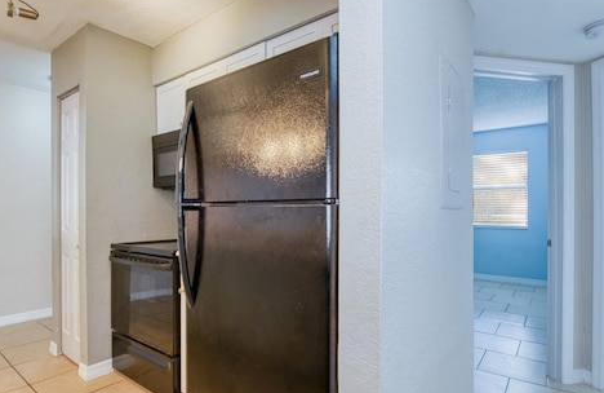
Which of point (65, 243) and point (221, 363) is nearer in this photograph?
point (221, 363)

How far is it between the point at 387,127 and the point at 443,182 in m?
0.57

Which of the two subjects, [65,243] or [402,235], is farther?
[65,243]

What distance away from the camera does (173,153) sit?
257cm

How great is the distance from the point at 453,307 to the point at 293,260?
846 millimetres

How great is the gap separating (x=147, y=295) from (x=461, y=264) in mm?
1879

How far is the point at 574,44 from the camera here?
7.20ft

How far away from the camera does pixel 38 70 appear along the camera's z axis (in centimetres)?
328

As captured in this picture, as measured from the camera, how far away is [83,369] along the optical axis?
7.96 feet

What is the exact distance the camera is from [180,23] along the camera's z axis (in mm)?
2447

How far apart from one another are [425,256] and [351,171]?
477mm

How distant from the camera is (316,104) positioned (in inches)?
43.9

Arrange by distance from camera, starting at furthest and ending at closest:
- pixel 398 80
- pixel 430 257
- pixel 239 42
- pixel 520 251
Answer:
pixel 520 251
pixel 239 42
pixel 430 257
pixel 398 80

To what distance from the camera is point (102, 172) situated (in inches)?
98.8

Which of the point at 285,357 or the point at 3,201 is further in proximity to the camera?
the point at 3,201

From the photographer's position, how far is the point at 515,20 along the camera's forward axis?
1956 millimetres

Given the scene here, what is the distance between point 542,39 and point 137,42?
2830mm

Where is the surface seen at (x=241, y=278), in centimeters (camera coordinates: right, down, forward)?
(-22, 31, 129)

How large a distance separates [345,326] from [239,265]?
0.51 metres

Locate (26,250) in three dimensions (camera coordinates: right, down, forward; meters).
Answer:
(-2.94, 0.58, 3.69)

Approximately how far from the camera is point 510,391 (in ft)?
7.42

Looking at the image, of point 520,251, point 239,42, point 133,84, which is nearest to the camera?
point 239,42

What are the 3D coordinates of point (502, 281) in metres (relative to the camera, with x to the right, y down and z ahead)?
(3.37, 1.43, 5.68)
